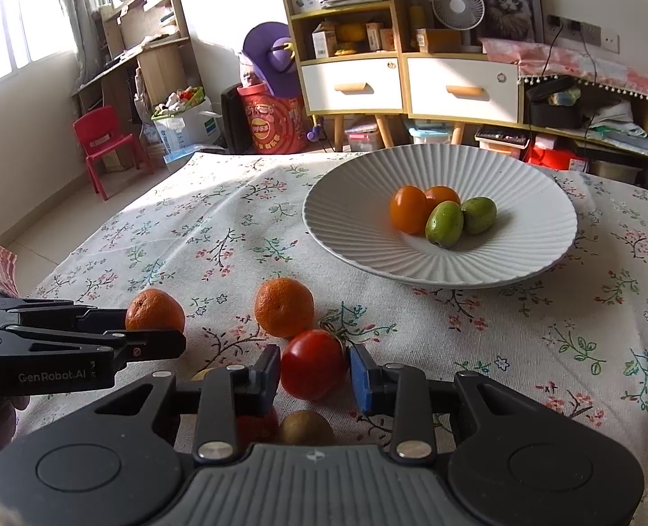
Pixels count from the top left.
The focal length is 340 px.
Query: how far is it the spot at pixel [376, 38] to the spot at pixel [127, 173]
Measure in centimetres. Answer in JSON.
Result: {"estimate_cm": 165.0}
Query: Give me the range from the camera to the spot at pixel [290, 332]. Measure in centimetres. Answer in JSON.
Result: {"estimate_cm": 19.2}
Query: Calculate the distance from the spot at pixel [528, 53] to the spot at pixel [290, 332]. Measure in centimetres. Answer in JSON.
Result: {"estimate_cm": 105.1}
Query: In terms of distance from the camera, does the spot at pixel [376, 38] exceed the spot at pixel [194, 12]? Answer in JSON.
Result: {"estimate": false}
Query: Could you estimate how far the spot at pixel [127, 173] is from the camera? Measure in centimetres. Answer in JSON.
Result: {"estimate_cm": 179.7}
